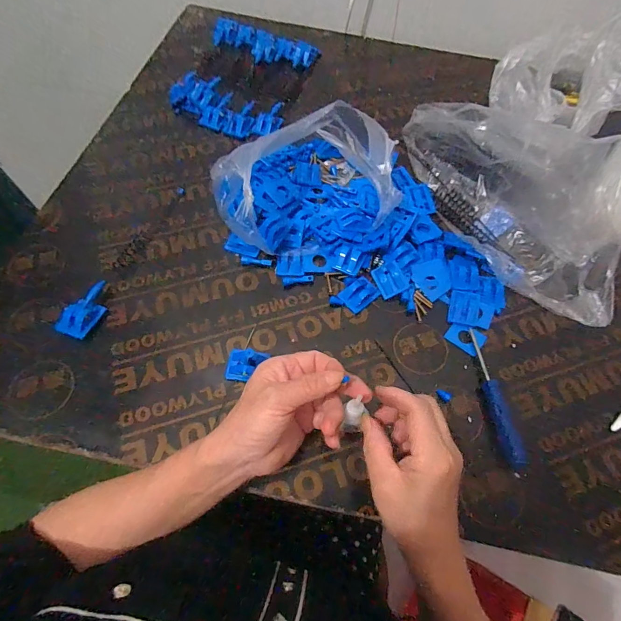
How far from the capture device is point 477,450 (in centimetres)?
36.3

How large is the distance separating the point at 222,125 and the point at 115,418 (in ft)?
1.472

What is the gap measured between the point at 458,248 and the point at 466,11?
53.1 centimetres

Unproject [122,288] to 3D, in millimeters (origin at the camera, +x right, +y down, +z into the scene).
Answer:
(-222, -23, 456)

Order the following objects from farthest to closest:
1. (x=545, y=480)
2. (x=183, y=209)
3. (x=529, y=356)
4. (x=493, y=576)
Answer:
(x=493, y=576) → (x=183, y=209) → (x=529, y=356) → (x=545, y=480)

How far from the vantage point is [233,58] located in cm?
68.1

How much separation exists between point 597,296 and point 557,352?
2.92 inches

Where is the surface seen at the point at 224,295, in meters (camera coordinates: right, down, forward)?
(-0.103, -0.016, 0.456)

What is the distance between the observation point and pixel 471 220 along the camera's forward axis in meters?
0.501

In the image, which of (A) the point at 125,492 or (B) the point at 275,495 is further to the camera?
(B) the point at 275,495

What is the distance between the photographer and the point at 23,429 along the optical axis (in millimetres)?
382

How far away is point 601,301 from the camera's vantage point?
0.385 metres

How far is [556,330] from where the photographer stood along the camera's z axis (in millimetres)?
430

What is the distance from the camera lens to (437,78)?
2.214 feet

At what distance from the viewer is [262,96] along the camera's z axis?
62.5 centimetres

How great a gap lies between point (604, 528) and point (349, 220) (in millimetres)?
434

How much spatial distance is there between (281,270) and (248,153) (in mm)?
133

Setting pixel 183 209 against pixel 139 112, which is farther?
pixel 139 112

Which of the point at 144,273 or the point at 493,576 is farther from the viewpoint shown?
the point at 493,576

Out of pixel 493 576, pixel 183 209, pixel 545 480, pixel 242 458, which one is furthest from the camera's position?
pixel 493 576

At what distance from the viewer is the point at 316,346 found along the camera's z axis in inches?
16.45

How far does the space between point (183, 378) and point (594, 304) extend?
453mm

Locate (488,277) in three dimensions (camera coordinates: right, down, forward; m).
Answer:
(0.219, -0.038, 0.448)
